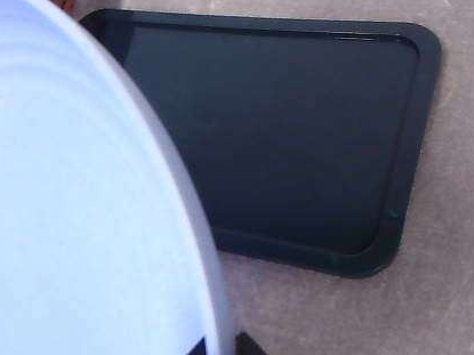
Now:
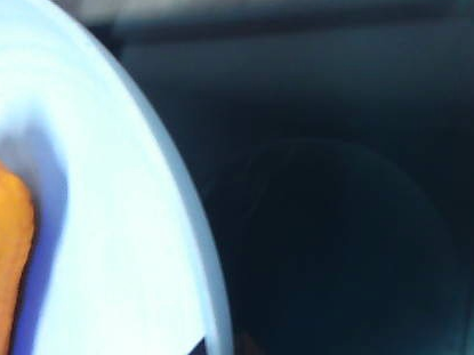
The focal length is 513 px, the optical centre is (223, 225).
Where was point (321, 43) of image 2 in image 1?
[309, 45]
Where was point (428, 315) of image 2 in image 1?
[361, 198]
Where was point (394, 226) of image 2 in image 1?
[344, 148]
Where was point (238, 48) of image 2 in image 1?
[251, 41]
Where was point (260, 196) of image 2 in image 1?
[256, 128]
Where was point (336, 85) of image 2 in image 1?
[316, 68]
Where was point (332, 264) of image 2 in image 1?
[302, 170]
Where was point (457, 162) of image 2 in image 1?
[384, 115]
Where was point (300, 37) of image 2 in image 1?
[296, 40]
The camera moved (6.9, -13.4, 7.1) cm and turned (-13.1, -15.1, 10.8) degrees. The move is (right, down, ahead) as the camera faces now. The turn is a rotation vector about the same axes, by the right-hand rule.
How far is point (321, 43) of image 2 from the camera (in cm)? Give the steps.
Match in image 1: (309, 45)
Lens distortion: small
Corrected for the turn = (309, 45) rotated by (13.1, 15.1, -10.8) degrees = (422, -154)
Shift in y = -154 - 43 = -197 px
Pixels from centre = -154 - 225 = -379 px
Depth = (focal length * move down - pixels from centre * move ahead) / shift = (513 * (-13.4) - (-379) * 7.1) / (-197) = (-6874.2 - (-2690.9)) / (-197) = -4183.3 / (-197) = 21.2 cm
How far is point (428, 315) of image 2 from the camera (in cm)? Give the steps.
Match in image 1: (361, 198)
Lens distortion: small
Corrected for the turn = (361, 198) rotated by (13.1, 15.1, -10.8) degrees = (511, 22)
Shift in y = 22 - 315 = -293 px
Pixels from centre = 22 - 225 = -203 px
Depth = (focal length * move down - pixels from centre * move ahead) / shift = (513 * (-13.4) - (-203) * 7.1) / (-293) = (-6874.2 - (-1441.3)) / (-293) = -5432.9 / (-293) = 18.5 cm
